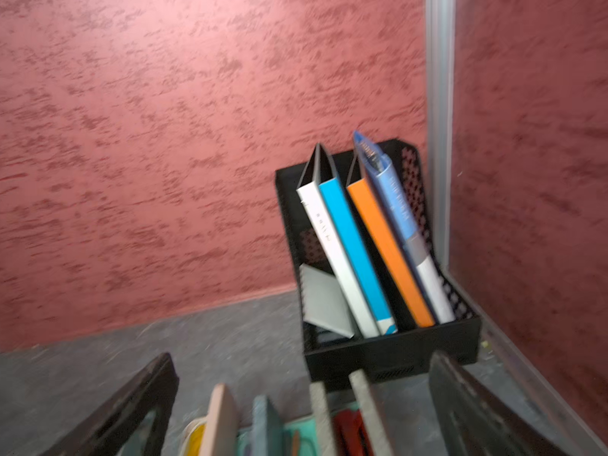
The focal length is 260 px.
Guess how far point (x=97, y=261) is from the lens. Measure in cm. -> 58.8 cm.
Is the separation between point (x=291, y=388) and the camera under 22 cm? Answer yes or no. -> No.
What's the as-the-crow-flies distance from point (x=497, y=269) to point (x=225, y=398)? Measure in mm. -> 477 mm.
